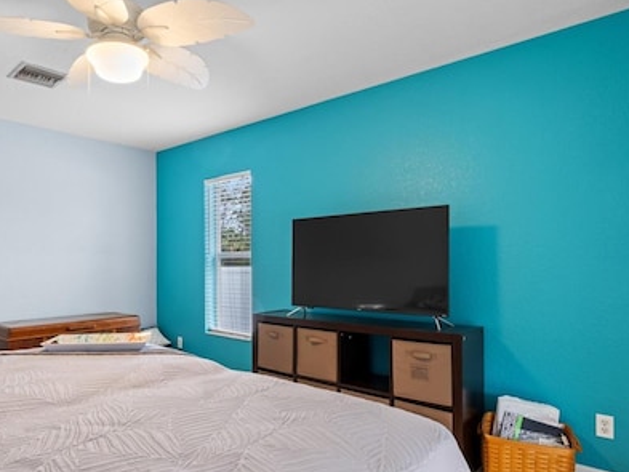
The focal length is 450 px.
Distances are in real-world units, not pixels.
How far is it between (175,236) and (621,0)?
3.96 m

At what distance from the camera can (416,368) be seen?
2752mm

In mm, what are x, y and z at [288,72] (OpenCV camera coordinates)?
(-196, -1087, 3177)

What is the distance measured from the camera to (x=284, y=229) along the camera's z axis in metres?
3.99

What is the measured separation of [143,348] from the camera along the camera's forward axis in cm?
230

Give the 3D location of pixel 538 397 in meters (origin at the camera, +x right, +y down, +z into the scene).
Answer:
(1.28, 0.96, 2.79)

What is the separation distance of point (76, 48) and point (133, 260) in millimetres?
2625

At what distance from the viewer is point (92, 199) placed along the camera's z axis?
14.7 ft

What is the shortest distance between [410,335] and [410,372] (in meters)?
0.22

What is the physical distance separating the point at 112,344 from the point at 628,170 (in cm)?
285

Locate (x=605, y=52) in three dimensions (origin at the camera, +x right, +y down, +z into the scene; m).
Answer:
(1.51, -0.96, 2.77)

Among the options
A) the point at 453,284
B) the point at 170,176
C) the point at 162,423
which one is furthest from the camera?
the point at 170,176

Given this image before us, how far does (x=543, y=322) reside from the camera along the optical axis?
282cm

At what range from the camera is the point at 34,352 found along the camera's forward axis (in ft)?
7.24

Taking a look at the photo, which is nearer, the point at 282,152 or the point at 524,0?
the point at 524,0

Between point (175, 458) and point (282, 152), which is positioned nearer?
point (175, 458)

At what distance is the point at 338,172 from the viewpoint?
3709mm

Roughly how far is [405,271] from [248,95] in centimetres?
176

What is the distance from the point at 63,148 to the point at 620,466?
4.89 meters

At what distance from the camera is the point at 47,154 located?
4.12m

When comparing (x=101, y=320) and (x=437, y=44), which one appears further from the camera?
(x=101, y=320)

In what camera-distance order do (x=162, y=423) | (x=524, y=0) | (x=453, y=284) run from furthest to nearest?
(x=453, y=284) > (x=524, y=0) > (x=162, y=423)

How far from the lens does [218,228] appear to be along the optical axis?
4.54m
